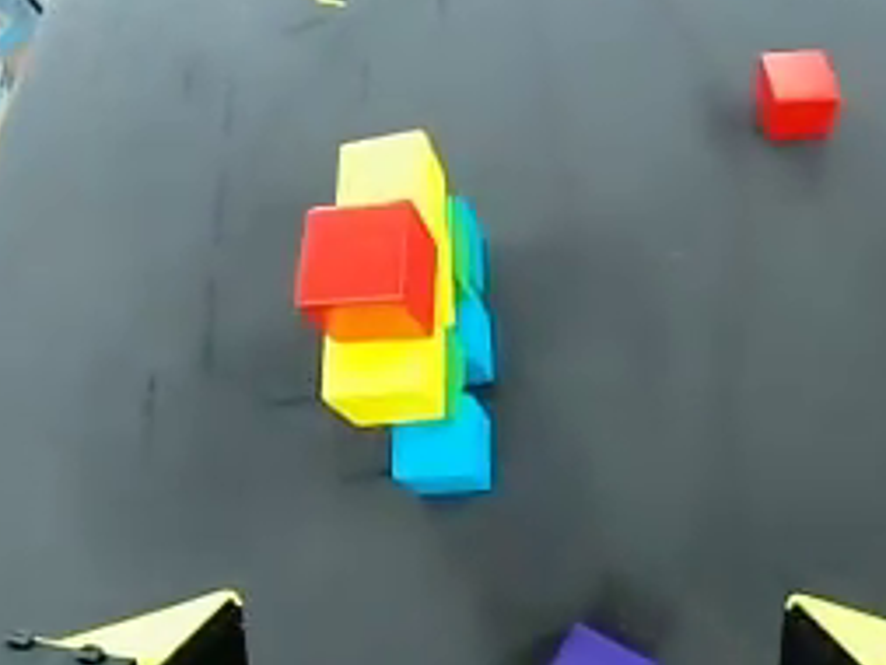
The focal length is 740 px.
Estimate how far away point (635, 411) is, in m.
0.282
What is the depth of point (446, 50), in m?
0.372
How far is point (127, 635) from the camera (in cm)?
8.2
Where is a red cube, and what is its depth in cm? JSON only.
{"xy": [372, 253], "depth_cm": 18.9}
